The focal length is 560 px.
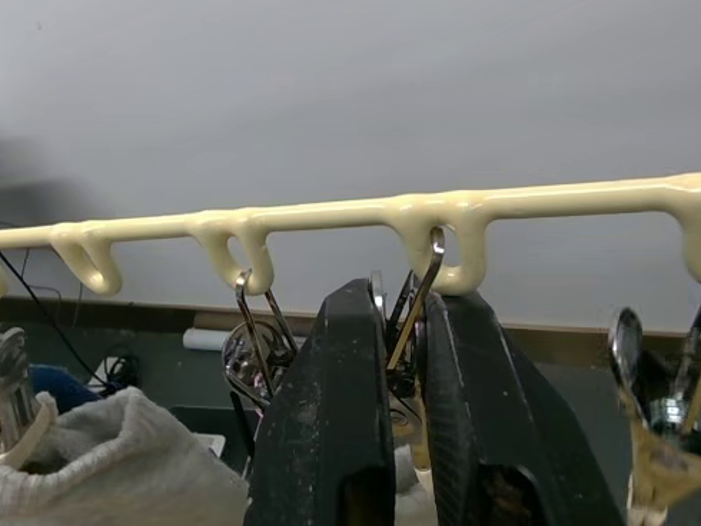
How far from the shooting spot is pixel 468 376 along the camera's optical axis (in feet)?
0.233

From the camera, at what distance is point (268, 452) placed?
2.57 inches

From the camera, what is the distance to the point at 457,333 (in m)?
0.080

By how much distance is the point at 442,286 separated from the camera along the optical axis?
9.7 centimetres

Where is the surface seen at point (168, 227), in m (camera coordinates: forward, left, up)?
(0.117, 0.038, 0.007)

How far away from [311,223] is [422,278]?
24mm

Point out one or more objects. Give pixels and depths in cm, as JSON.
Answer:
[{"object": "metal clip", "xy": [417, 302], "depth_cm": 9.6}]

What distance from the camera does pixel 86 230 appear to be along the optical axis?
0.123 m

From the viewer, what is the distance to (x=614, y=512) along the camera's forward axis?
0.061 m

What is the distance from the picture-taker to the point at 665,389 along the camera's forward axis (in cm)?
11.7

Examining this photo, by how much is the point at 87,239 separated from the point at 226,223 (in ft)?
0.121

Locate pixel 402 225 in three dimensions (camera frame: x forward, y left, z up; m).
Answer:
(0.097, -0.009, 0.007)

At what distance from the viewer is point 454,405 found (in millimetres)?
70

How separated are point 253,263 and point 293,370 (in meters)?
0.041
